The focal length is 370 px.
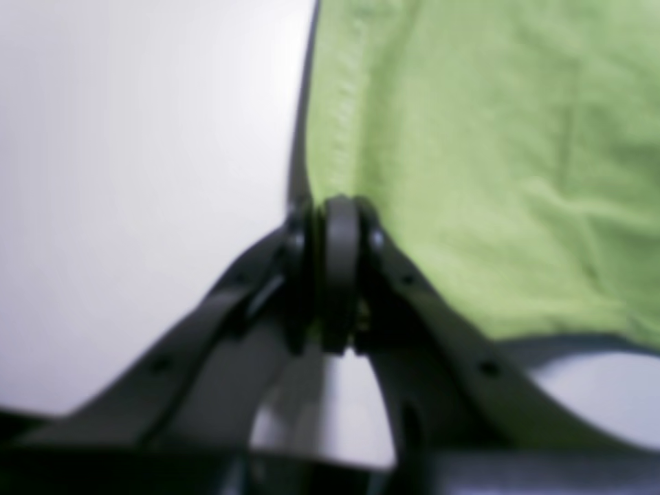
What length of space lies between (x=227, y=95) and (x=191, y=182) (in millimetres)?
29

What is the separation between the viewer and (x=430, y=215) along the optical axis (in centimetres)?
12.4

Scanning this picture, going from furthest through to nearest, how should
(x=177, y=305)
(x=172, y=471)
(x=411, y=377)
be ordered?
(x=177, y=305), (x=411, y=377), (x=172, y=471)

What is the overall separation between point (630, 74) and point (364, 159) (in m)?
0.115

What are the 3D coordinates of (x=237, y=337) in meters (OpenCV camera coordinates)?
(-0.019, 0.018, 0.075)

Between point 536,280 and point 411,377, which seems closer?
point 411,377

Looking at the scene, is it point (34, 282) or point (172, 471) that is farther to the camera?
point (34, 282)

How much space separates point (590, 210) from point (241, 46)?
132 millimetres

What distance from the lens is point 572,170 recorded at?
0.447ft

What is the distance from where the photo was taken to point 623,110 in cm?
14.2

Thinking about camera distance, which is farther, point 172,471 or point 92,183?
point 92,183

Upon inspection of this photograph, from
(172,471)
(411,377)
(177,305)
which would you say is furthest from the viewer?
(177,305)

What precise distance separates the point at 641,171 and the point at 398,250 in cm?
11.5

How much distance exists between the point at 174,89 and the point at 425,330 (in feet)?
0.317

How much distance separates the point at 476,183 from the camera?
13.1cm

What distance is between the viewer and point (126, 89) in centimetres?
10.6

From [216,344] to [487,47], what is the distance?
5.31 inches

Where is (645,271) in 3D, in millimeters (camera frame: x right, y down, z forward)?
(118, 9, 140)

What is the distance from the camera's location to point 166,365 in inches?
2.38

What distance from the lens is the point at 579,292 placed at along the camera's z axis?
0.134 m

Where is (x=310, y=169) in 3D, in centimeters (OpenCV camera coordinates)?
(-0.6, -2.4, 11.7)

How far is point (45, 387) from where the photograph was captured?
9.8 centimetres

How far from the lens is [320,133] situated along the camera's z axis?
0.119 meters
